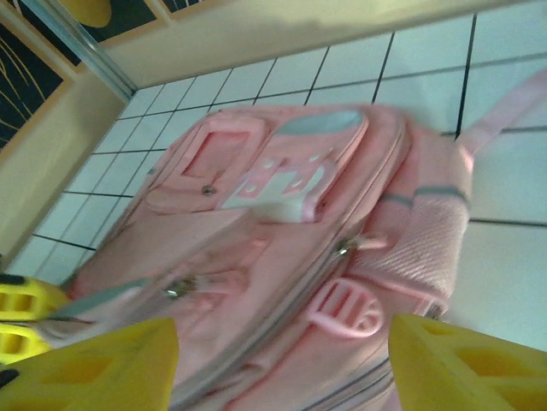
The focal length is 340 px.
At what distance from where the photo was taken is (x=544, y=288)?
237 mm

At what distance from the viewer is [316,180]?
0.290 metres

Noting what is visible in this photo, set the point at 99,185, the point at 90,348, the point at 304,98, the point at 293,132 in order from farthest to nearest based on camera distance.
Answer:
the point at 99,185
the point at 304,98
the point at 293,132
the point at 90,348

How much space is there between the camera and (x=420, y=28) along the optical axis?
1.487ft

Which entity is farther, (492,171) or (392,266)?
(492,171)

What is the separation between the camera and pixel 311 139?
0.338 m

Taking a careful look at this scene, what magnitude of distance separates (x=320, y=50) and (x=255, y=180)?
1.025 ft

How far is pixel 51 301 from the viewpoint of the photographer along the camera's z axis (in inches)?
8.24

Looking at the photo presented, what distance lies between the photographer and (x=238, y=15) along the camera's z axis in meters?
0.580

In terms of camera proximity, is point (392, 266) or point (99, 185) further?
point (99, 185)

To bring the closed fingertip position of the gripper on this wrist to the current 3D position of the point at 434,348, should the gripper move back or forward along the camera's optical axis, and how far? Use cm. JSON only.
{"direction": "back", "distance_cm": 2.3}

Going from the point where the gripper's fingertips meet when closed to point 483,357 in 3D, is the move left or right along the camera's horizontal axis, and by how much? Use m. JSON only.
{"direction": "right", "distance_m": 0.042}

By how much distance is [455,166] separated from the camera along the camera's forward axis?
10.21 inches

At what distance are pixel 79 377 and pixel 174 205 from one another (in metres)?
0.317

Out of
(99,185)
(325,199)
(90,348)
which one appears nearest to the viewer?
(90,348)

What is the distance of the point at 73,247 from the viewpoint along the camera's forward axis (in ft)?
1.820

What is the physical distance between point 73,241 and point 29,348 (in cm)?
41.8

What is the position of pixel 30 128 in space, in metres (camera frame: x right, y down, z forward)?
(-0.513, -0.171, 0.705)

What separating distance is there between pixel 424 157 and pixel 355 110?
0.308 feet

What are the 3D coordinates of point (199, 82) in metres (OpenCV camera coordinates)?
(-0.148, -0.253, 0.674)

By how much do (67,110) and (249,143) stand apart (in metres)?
0.600

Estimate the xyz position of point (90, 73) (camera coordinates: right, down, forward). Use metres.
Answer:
(-0.438, -0.324, 0.800)

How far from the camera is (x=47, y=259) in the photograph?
573 millimetres

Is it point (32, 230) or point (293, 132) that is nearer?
point (293, 132)

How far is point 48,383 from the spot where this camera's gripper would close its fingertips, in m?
0.054

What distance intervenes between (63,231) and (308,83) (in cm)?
49.6

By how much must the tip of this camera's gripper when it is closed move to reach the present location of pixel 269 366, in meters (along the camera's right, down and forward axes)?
(-0.004, 0.068, 0.126)
